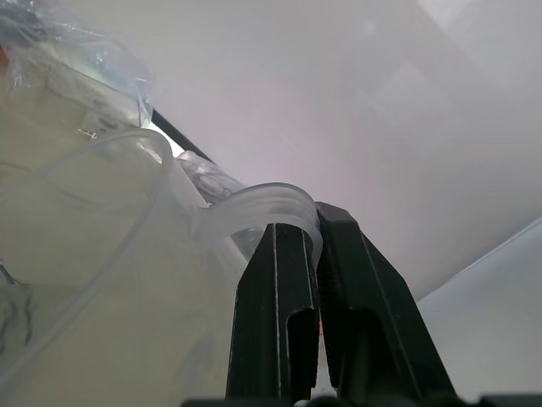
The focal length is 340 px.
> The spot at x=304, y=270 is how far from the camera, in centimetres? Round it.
About 7 centimetres
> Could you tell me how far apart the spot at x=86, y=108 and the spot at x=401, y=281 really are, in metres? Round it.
About 0.53 metres
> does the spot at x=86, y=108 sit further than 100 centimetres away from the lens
No
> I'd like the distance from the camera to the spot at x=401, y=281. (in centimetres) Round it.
About 7 centimetres
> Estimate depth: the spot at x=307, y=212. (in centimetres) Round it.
About 8 centimetres
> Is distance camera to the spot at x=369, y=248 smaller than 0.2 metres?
Yes
